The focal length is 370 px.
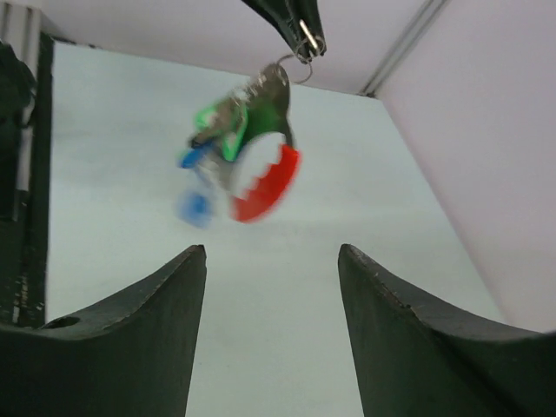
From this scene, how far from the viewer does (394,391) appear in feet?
0.271

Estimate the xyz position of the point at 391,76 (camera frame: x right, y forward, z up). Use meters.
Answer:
(0.275, 0.909, 0.322)

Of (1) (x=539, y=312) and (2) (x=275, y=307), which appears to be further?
(1) (x=539, y=312)

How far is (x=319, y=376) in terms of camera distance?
1.509 feet

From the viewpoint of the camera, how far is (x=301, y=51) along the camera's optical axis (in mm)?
218

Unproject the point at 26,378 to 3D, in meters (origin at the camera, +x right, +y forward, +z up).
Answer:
(-0.031, 0.045, -0.021)

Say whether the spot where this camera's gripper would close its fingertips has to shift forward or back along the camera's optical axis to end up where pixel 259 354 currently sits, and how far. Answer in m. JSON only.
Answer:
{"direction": "forward", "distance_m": 0.295}

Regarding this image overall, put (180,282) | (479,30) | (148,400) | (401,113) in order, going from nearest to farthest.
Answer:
(148,400), (180,282), (479,30), (401,113)

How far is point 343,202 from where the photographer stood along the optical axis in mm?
661

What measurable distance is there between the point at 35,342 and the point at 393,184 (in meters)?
0.762

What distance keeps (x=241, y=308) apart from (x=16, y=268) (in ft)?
0.826

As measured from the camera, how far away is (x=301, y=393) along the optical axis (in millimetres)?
440

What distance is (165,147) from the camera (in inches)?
22.21

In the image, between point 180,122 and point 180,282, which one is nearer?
point 180,282

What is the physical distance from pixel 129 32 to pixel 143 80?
13.5cm

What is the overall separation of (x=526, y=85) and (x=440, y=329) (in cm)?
73.6

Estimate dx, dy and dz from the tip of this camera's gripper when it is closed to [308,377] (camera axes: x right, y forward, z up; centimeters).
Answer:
(4.0, 30.5, -18.9)

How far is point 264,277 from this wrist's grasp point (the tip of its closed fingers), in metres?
0.367

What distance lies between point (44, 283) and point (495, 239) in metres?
0.715

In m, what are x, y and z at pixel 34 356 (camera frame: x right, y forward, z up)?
(-0.030, 0.045, -0.018)

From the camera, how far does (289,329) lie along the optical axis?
1.575 ft

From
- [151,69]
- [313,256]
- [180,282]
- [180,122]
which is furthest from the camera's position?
[151,69]

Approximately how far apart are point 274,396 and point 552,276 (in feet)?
1.632

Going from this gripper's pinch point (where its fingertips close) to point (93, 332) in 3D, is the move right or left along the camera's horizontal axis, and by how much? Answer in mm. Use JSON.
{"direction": "left", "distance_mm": 30}

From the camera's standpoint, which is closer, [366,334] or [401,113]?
[366,334]

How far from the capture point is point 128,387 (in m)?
0.069

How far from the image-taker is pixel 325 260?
57.1cm
